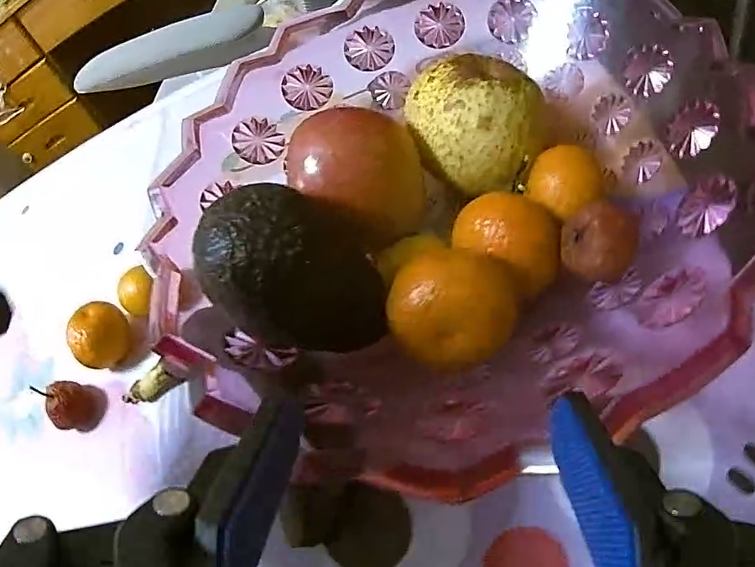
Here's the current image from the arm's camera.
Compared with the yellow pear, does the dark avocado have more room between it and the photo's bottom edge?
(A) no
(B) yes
A
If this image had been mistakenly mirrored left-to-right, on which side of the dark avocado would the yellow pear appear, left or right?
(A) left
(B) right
A
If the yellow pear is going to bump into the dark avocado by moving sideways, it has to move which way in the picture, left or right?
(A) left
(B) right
A
